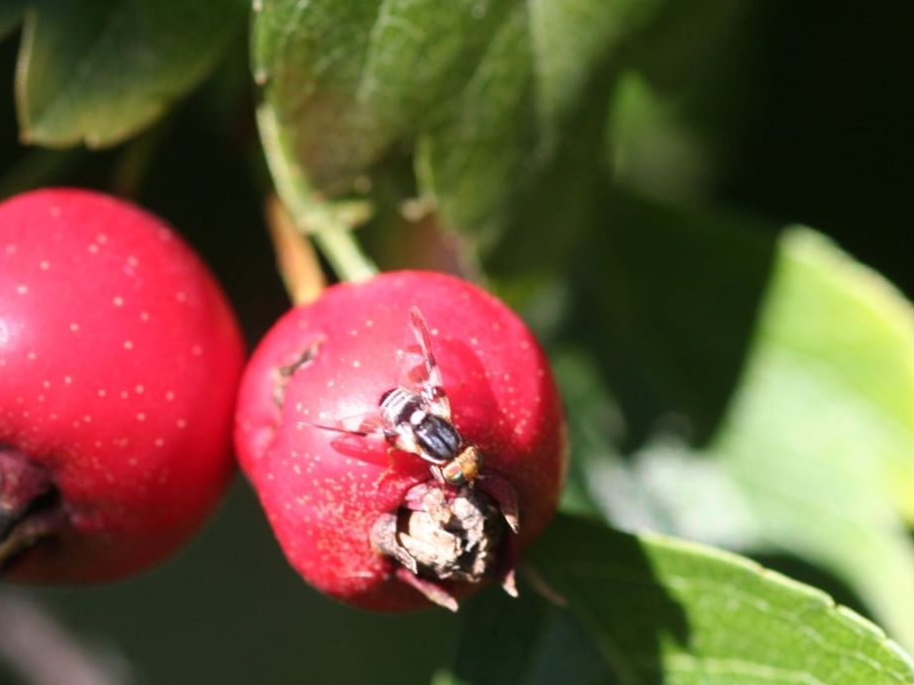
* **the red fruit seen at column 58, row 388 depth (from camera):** 8 centimeters
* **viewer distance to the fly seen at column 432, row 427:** 7 centimeters
